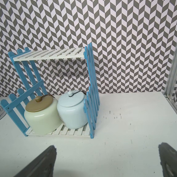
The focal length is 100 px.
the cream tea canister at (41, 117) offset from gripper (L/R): left: 22.6 centimeters
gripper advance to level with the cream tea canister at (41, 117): 23.3 centimeters
